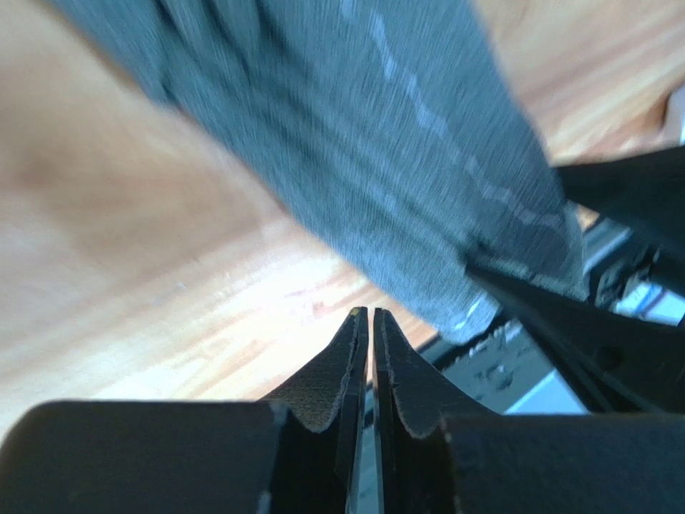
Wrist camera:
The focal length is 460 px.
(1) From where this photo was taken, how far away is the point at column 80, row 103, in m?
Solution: Approximately 0.122 metres.
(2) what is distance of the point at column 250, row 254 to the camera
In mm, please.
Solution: I'd say 174 millimetres.
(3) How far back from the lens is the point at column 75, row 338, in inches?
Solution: Around 6.0 inches.
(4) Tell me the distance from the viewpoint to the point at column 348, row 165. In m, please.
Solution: Estimated at 0.165 metres.
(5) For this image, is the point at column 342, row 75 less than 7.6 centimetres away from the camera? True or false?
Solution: False.
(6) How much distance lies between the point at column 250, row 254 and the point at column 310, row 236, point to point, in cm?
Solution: Just about 2.5 centimetres.
